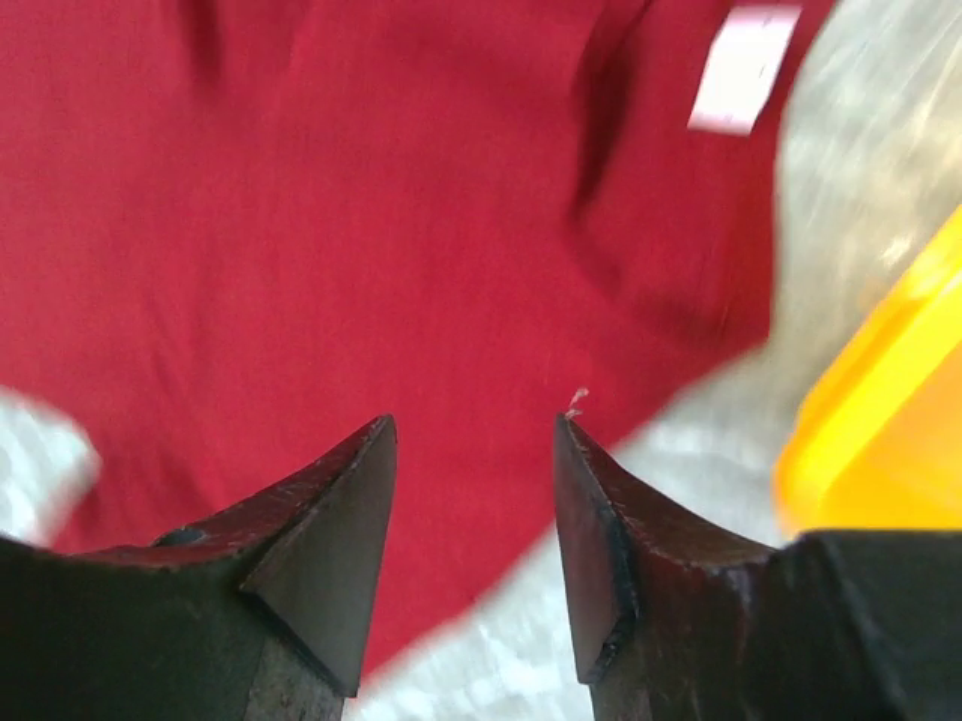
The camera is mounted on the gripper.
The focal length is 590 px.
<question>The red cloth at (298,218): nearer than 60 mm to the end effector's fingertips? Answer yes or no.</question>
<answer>No</answer>
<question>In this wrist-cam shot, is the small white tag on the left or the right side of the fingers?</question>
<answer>My answer: right.</answer>
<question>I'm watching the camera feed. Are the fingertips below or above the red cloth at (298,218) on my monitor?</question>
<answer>The fingertips appear below the red cloth at (298,218) in the picture.</answer>
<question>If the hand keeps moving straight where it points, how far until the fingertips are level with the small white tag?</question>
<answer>Looks like 103 mm.</answer>
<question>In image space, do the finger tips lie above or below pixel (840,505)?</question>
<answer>The finger tips appear above pixel (840,505) in the picture.</answer>
